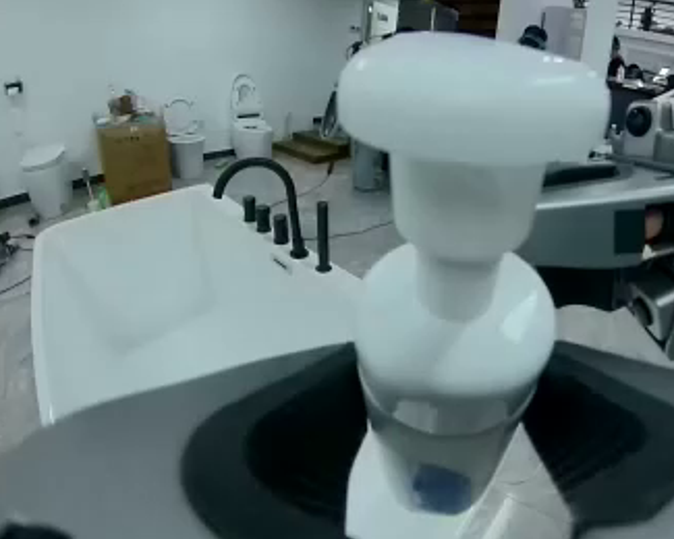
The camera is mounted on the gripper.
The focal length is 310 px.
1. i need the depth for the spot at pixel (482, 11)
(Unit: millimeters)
I'd say 2688 millimeters.
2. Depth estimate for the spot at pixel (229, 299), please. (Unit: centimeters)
About 136.7 centimeters.
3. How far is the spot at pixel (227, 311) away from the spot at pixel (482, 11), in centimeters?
roughly 411.7 centimeters
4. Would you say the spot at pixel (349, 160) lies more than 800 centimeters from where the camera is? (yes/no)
no
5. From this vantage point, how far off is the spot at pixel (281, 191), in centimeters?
Depth: 300.3 centimeters.
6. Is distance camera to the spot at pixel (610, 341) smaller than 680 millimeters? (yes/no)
no
